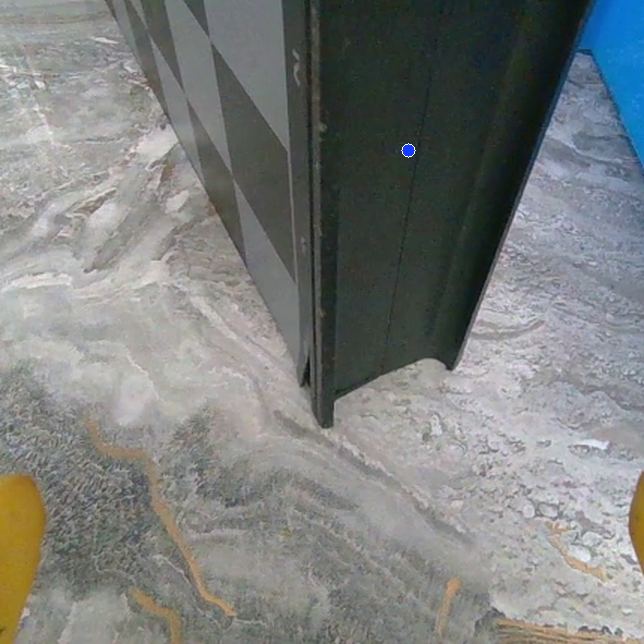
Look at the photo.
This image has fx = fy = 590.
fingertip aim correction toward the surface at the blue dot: Right 1.2 centimeters, up 5.0 centimeters
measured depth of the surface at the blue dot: 9.5 centimeters
